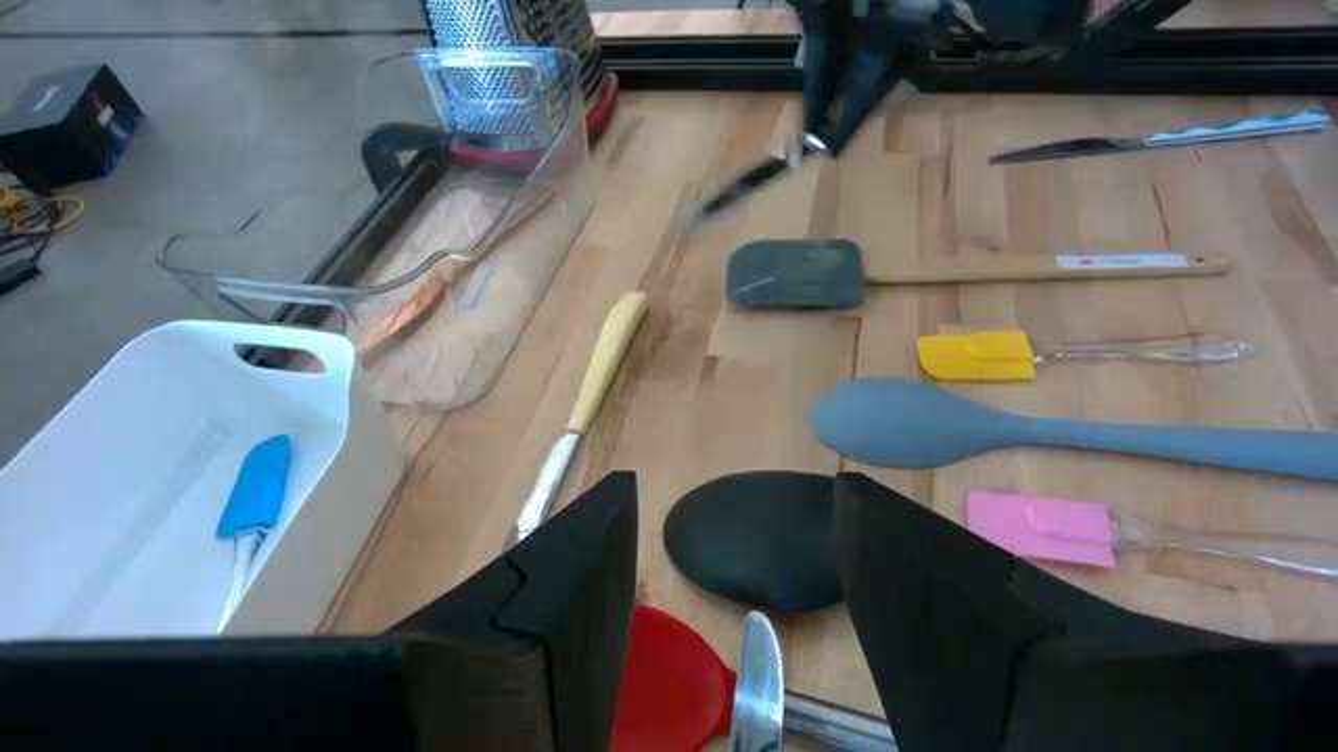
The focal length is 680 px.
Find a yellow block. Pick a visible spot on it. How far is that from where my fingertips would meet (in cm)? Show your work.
Where the fingertips would meet: at (737, 500), depth ≈ 11.0 cm
Yellow block: at (977, 358), depth ≈ 37.2 cm
Forward = object depth − fingertip depth = 37.2 − 11.0 = 26.2 cm
Right of the fingertips ≈ 15.7 cm
Down from the fingertips ≈ -3.2 cm
Total distance = √(forward² + right² + down²) = √(26.2² + 15.7² + (-3.2)²) = 30.7 cm
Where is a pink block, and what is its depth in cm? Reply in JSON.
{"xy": [1040, 529], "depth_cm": 30.2}
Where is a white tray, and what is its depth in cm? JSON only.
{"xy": [126, 481], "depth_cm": 35.0}
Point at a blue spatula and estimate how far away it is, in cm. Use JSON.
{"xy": [258, 491], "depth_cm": 36.8}
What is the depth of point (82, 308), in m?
2.005
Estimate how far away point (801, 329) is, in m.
0.408
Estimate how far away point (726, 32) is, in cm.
67.3
